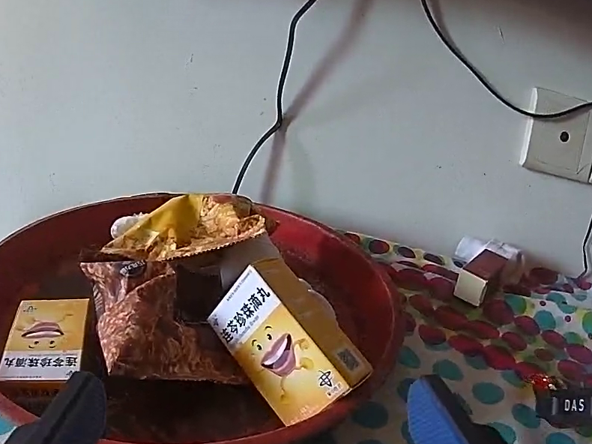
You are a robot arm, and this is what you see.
I'd like the real length of the small yellow box seen at <277, 328>, please. Measure in cm. No need to be exact. Answer: roughly 8 cm
Determine whether the small yellow box seen at <277, 328> is narrower than 8 cm. Answer yes or no. Answer: yes
the depth at the small yellow box seen at <277, 328> in cm? No need to be exact. Answer: roughly 24 cm
